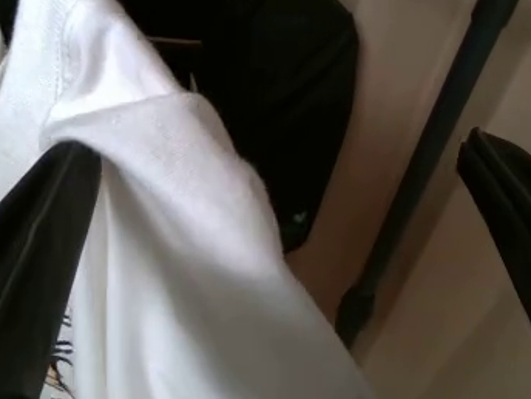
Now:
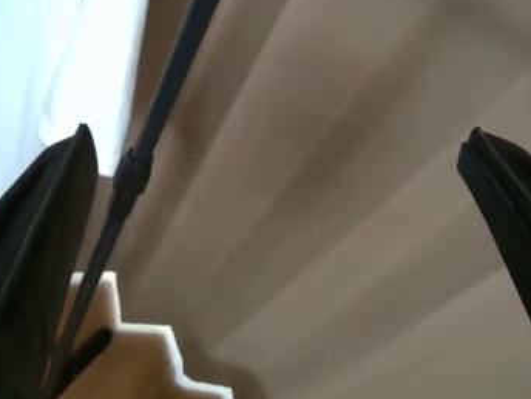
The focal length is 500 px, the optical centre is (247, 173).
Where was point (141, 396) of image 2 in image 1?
out of view
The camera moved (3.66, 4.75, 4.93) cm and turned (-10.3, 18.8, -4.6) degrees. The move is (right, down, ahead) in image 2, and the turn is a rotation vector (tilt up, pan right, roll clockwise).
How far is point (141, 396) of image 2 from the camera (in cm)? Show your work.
Match in image 1: out of view, so can't triangulate
Estimated depth ≈ 108.8 cm
